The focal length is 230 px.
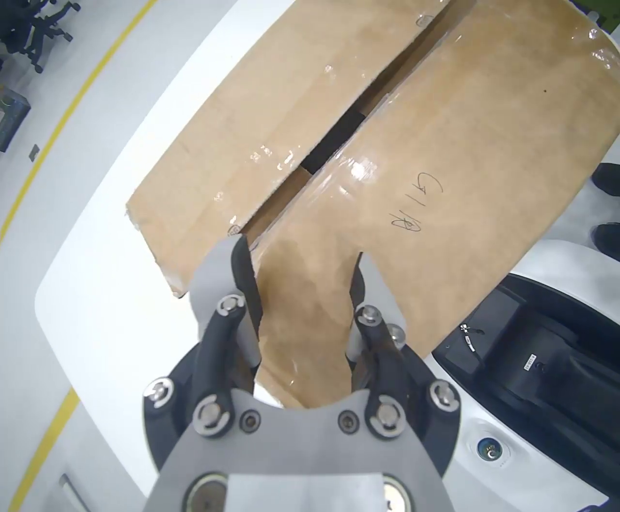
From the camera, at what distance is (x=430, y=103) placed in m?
0.13

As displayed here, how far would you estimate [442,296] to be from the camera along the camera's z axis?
12.5 cm

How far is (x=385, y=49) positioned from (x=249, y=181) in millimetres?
120

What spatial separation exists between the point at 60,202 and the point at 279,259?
1.93 meters

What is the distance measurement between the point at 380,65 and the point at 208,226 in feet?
0.49

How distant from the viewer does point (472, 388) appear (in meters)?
0.50

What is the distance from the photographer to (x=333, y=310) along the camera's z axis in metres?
0.14

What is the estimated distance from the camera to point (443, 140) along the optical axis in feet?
0.42

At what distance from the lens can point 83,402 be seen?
390 mm

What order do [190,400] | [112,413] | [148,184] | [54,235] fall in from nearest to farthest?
[190,400]
[148,184]
[112,413]
[54,235]

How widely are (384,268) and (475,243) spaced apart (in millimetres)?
50

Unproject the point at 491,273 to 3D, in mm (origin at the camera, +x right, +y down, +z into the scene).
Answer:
(102, 9, 120)

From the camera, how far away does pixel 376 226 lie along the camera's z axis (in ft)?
0.44

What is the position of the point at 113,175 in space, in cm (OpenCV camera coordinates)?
(-36.6, -15.7, 42.7)

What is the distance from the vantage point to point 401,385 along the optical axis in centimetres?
6.5

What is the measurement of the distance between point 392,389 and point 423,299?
77mm

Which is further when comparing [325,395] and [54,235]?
[54,235]

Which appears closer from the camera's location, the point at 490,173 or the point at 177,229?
the point at 490,173

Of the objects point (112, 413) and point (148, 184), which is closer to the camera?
point (148, 184)

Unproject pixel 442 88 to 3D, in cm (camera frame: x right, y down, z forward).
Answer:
(8.3, -10.0, 13.1)

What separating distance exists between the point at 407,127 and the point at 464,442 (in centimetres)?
63.8

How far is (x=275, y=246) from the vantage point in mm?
144

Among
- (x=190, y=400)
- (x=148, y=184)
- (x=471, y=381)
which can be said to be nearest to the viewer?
(x=190, y=400)
